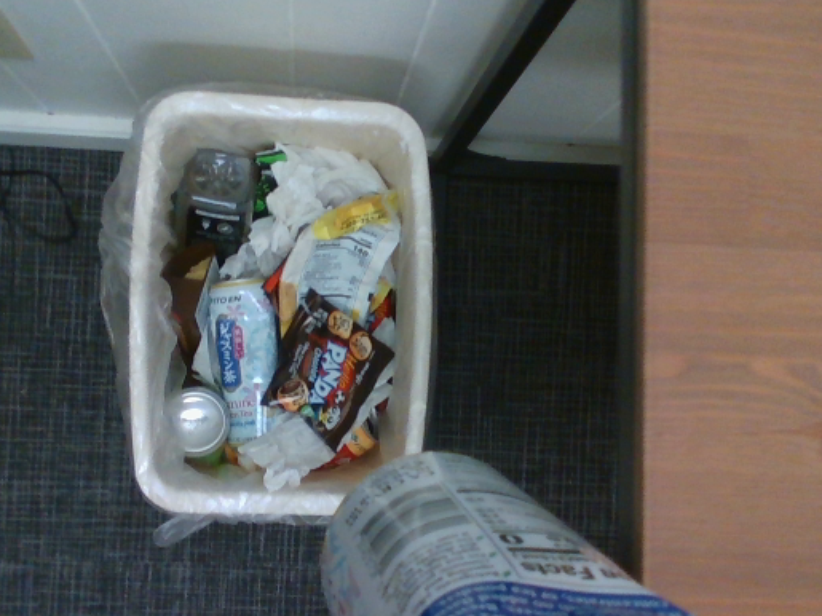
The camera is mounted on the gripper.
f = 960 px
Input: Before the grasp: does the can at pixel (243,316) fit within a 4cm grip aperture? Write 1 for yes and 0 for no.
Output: 0
